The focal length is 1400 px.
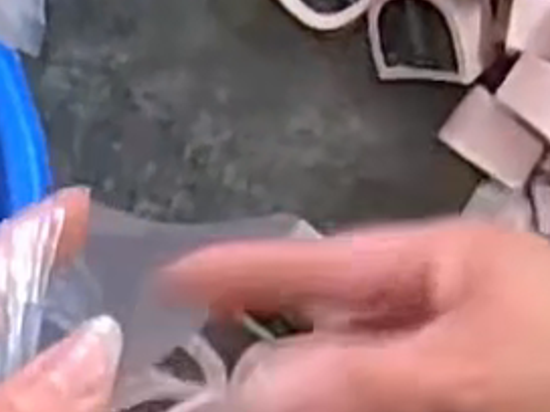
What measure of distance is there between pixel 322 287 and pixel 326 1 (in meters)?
0.227

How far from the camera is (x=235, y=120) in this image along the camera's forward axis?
0.606 meters

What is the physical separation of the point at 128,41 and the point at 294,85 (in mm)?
75

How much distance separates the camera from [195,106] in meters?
0.606

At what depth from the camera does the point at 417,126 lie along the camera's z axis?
58.8 cm

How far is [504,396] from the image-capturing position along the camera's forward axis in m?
0.348

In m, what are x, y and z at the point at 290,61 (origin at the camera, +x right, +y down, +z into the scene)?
(0.006, -0.061, 0.594)

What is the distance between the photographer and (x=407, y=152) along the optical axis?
0.592 m

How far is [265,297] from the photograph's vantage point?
0.386m

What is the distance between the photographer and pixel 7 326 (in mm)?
313

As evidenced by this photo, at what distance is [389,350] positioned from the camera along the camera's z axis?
0.356 m

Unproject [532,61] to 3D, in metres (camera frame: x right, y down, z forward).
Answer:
(0.100, -0.056, 0.542)

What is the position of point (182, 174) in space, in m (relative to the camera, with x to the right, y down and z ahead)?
(-0.040, -0.014, 0.612)

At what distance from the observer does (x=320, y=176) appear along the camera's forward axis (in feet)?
1.986
